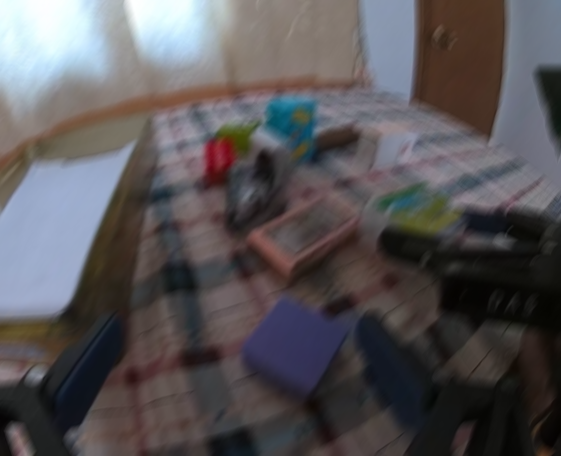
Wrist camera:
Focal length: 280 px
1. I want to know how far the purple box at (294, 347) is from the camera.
116 mm
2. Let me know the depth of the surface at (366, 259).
185 mm
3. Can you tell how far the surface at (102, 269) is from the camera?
119 mm
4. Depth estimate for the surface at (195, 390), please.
112 mm
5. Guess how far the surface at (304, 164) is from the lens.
287 mm
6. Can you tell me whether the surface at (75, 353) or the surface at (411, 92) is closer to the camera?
the surface at (75, 353)
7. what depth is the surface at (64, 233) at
187 mm
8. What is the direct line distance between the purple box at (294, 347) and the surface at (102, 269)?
102 mm
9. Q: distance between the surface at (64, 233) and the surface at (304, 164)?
243 mm
